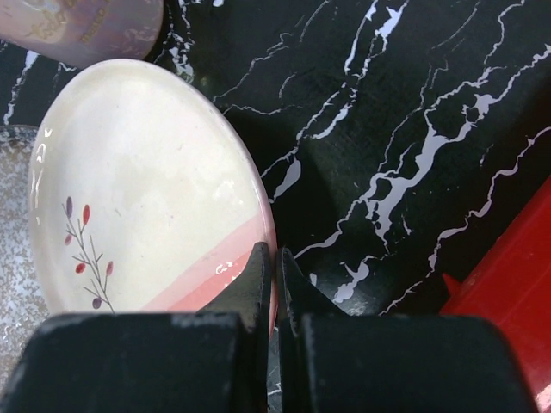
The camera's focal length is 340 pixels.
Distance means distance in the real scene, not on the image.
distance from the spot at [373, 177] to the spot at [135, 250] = 6 in.
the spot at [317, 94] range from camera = 8 in.
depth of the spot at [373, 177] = 7 in.
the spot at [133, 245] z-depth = 8 in.
